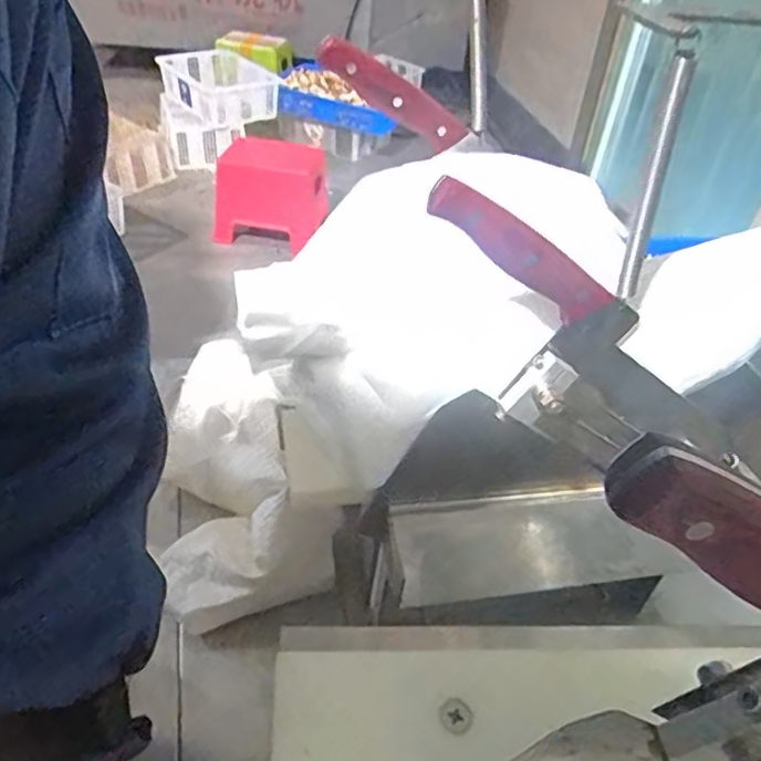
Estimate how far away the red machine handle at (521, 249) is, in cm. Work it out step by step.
Opposite edges: (435, 184), (593, 312)
Actual size ≈ 11.2 cm
Size in the image = sqrt((593 - 435)^2 + (312 - 184)^2) = 203 px
Focal length ≈ 670 px
Depth = focal length * actual size / size in the image = 670 * 11.2 / 203 = 37.0 cm
